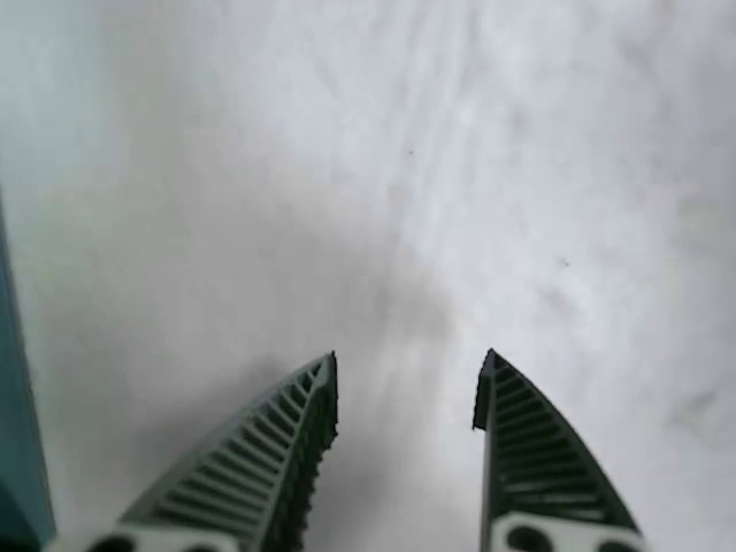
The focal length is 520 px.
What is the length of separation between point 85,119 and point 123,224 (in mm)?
27

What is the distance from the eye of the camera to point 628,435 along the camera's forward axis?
12.9 cm

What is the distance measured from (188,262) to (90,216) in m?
0.028

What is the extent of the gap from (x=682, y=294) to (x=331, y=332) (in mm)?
83

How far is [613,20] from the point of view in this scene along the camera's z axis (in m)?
0.111

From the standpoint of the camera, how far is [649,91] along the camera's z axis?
0.113 m

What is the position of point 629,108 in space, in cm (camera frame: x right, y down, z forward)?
(5.9, -3.5, 11.4)

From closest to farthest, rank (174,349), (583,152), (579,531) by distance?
1. (579,531)
2. (583,152)
3. (174,349)

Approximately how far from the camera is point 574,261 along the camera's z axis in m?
0.122

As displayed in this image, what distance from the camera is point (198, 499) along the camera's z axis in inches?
3.29

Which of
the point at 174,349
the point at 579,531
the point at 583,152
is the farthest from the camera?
the point at 174,349

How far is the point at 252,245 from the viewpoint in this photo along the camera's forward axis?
0.131 meters

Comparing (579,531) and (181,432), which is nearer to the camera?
(579,531)

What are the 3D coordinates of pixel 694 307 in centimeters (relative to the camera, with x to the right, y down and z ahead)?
(7.8, 0.9, 12.1)

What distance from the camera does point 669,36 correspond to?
110mm

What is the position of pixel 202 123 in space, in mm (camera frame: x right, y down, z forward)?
(-37, -35, 127)

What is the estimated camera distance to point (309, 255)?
0.130 meters

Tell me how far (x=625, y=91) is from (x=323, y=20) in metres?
0.068

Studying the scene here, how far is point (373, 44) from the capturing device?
0.387 feet

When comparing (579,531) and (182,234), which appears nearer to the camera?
(579,531)

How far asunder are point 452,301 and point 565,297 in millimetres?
26

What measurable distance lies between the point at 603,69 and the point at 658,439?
88 millimetres

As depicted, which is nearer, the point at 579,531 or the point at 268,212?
the point at 579,531
